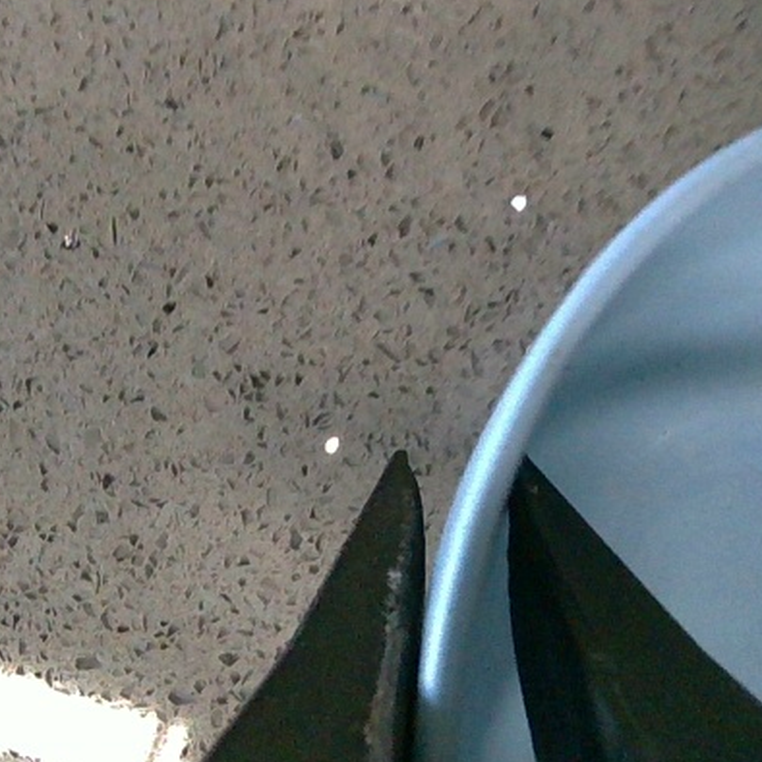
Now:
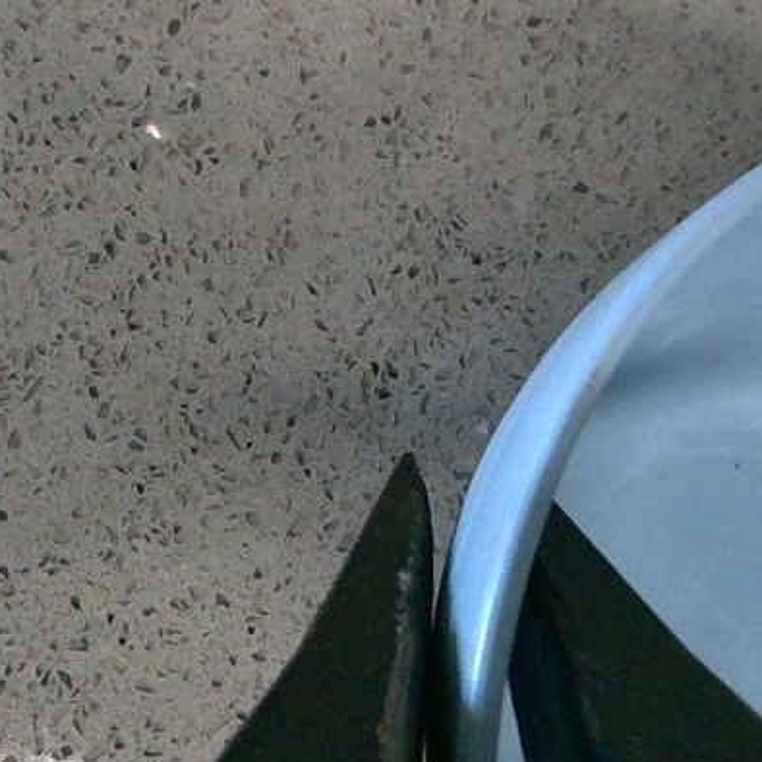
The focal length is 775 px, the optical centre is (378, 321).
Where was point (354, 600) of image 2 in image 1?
on the gripper
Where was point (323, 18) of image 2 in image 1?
out of view
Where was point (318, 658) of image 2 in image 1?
on the gripper
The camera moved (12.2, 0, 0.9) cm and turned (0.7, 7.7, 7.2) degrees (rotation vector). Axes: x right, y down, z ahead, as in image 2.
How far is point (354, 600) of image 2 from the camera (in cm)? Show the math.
Same point in image 1: it moves with the camera, so can't triangulate
Estimated depth ≈ 7.1 cm
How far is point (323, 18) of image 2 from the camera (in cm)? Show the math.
Same point in image 1: out of view, so can't triangulate
Estimated depth ≈ 14.1 cm
